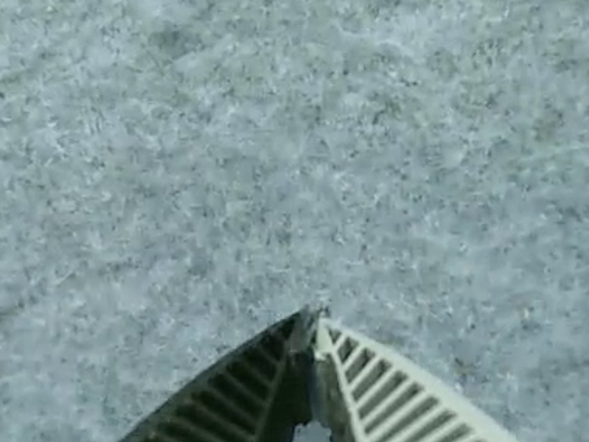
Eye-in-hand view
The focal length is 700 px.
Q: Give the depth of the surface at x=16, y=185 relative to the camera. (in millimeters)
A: 152
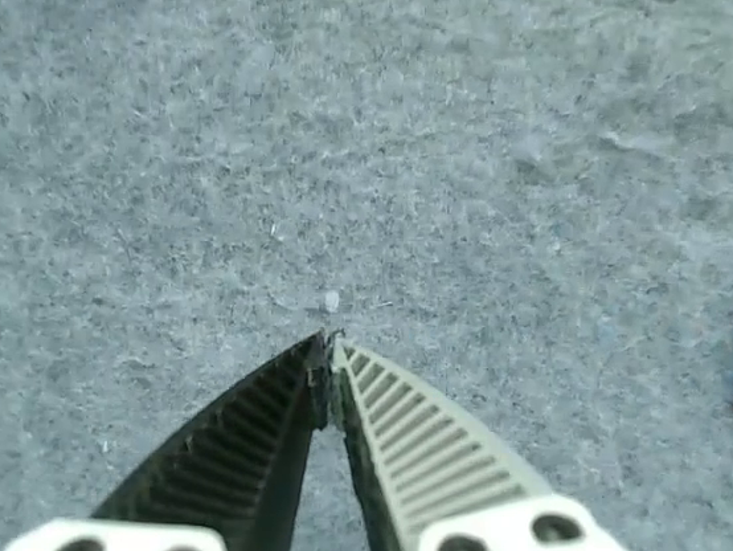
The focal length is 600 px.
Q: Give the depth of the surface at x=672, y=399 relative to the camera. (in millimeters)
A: 165
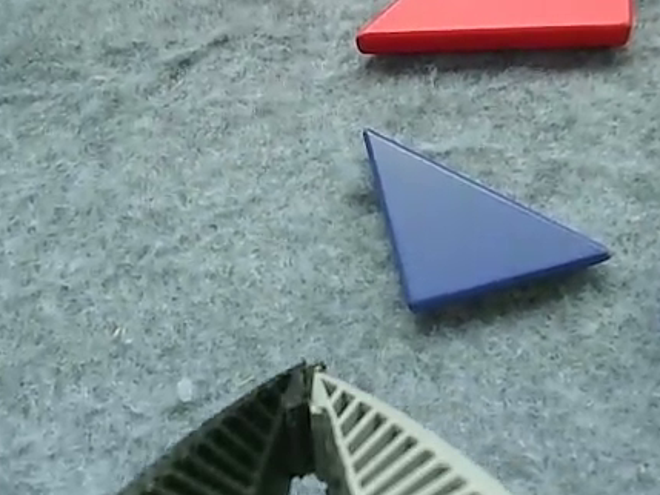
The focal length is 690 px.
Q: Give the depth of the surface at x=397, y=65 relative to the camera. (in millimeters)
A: 188
